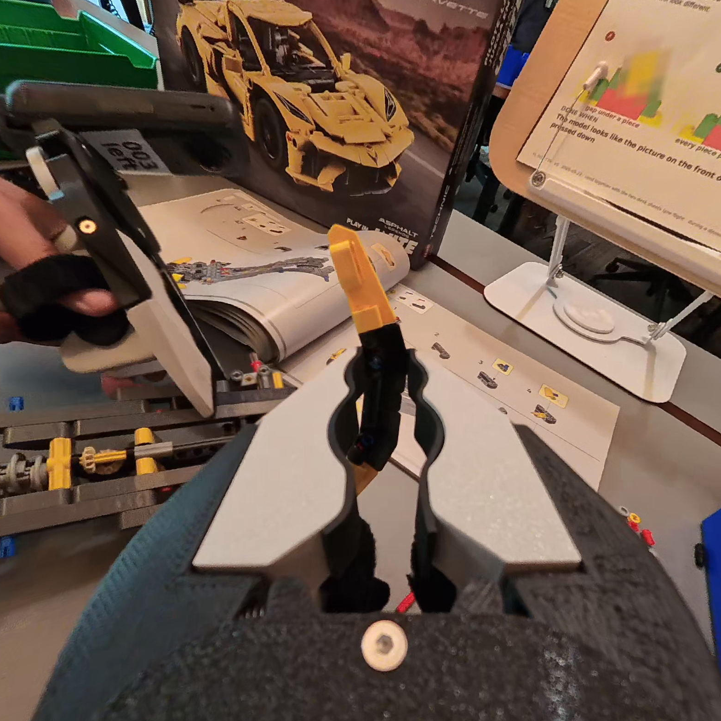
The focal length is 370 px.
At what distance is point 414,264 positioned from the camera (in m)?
0.44

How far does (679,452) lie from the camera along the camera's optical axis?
0.30 meters

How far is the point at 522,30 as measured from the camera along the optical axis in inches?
76.94

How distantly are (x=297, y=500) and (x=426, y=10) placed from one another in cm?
40.8

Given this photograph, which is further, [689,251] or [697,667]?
[689,251]

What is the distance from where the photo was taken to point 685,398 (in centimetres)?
35.7

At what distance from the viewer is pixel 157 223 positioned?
42.4 cm

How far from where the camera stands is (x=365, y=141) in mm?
405

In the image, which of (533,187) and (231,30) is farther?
(231,30)

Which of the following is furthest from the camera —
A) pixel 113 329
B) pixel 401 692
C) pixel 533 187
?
pixel 533 187

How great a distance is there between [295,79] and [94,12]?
107.2 centimetres

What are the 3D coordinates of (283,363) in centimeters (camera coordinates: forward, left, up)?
(30.0, 5.9, -0.4)

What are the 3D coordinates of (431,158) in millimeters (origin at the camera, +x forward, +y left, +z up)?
(377, -72, 196)

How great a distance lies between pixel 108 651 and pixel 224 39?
1.791 feet

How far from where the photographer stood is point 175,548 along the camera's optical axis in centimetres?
6.6

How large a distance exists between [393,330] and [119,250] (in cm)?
14.0

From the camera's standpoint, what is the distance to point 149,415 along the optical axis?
0.663 feet

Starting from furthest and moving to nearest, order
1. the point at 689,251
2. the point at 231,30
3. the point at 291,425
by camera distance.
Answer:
1. the point at 231,30
2. the point at 689,251
3. the point at 291,425

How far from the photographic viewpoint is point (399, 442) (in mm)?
263

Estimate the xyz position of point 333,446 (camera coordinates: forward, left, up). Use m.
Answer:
(0.088, 0.006, -0.021)

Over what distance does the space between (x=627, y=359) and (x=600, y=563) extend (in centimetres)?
41.8

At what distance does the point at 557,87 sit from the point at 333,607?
0.43 meters
